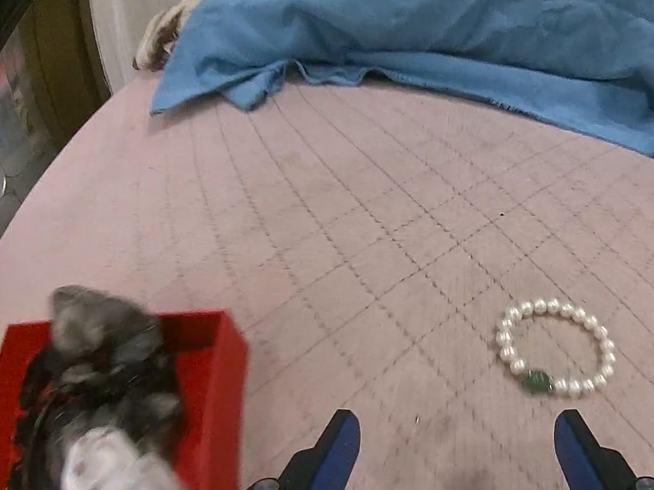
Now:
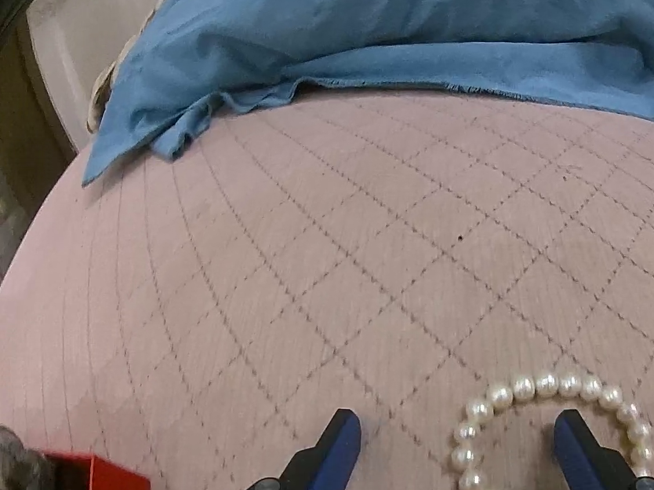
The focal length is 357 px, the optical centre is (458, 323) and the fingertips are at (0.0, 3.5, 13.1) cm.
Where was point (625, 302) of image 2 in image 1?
[604, 273]
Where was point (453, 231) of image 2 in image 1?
[498, 209]
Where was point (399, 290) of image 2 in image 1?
[462, 239]
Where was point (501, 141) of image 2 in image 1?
[531, 154]
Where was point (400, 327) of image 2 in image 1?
[463, 262]
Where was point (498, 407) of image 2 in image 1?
[525, 314]
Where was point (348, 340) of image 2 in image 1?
[429, 263]
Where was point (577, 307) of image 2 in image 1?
[572, 269]
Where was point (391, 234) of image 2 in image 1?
[455, 204]
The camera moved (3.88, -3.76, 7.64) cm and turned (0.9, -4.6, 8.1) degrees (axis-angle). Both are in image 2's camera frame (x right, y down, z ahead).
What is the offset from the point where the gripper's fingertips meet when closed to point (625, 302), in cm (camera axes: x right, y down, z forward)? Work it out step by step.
Match in image 1: (604, 273)
Lens distortion: too large to triangulate
Depth by eye ~ 14.8 cm
Right of the camera ~ 7.6 cm
Down from the camera ~ -0.9 cm
From the fingertips = (right, down, depth) - fingertips = (7.6, -0.9, 14.8) - (0.0, 3.5, 13.1) = (7.6, -4.4, 1.7) cm
Between the fingers? no
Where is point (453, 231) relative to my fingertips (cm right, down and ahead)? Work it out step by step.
Match in image 1: (498, 209)
Lens distortion: small
Without the rotation = (498, 209) rotated by (-0.9, 4.6, -8.1) degrees = (511, 207)
Parallax in x = 511 - 453 = 58 px
Pixels from centre = 511 - 458 = 53 px
Depth = (focal length * move right - pixels from centre * move ahead) / parallax = (357 * 3.88 - 53 * 7.64) / 58 = (1385.16 - 404.92) / 58 = 980.24 / 58 = 16.9 cm
Right of the camera = (x - centre x) * depth / focal length = (453 - 458) * 16.9 / 357 = -0.2 cm
Down from the camera = (y - centre y) * depth / focal length = (231 - 323) * 16.9 / 357 = -4.4 cm
From the fingertips = (right, down, depth) - fingertips = (-0.2, -4.4, 16.9) - (0.0, 3.5, 13.1) = (-0.2, -7.9, 3.8) cm
Between the fingers? no
